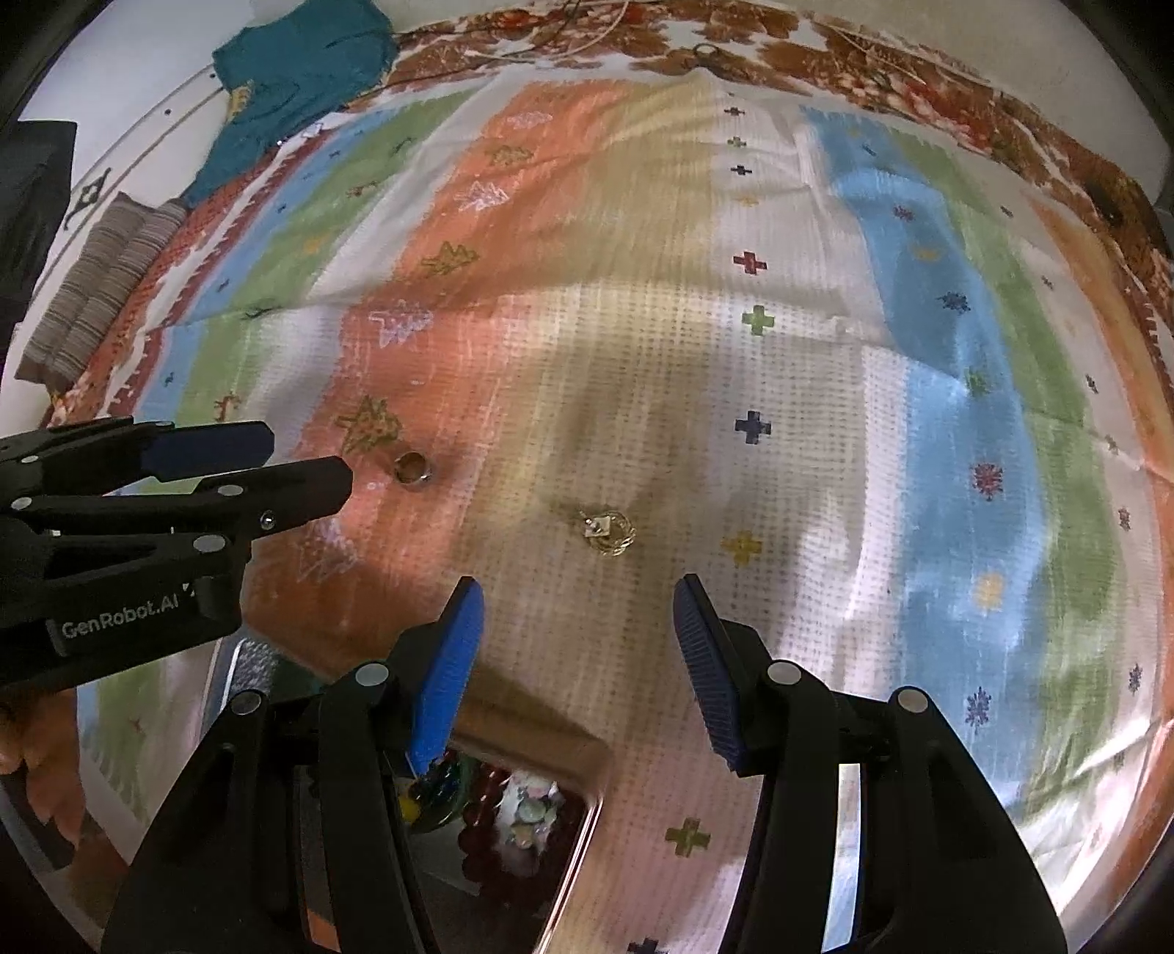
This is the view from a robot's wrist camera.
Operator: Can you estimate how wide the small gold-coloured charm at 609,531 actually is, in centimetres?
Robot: 2.1 cm
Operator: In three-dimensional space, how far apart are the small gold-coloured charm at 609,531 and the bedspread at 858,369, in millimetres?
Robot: 140 mm
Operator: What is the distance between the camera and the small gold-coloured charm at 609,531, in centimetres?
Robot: 18.4 cm
